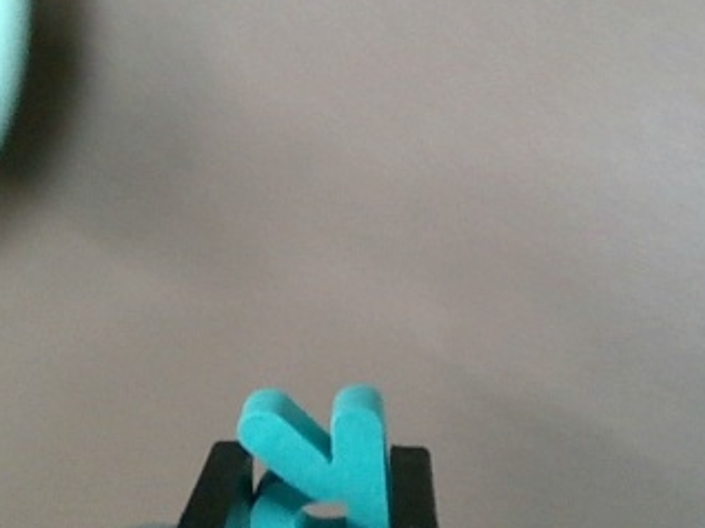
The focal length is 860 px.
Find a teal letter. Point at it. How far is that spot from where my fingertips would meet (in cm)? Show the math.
Where the fingertips would meet: pixel (318, 520), depth ~ 16.4 cm
Teal letter: pixel (315, 482), depth ~ 14.5 cm
Forward = object depth - fingertip depth = 14.5 - 16.4 = -1.9 cm
Right of the fingertips ~ 0.1 cm
Down from the fingertips ~ -1.4 cm
Distance = sqrt(forward**2 + right**2 + down**2) = sqrt((-1.9)**2 + 0.1**2 + (-1.4)**2) = 2.4 cm
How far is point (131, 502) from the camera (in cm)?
28.8
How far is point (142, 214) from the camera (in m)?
0.268
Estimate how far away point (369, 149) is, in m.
0.260
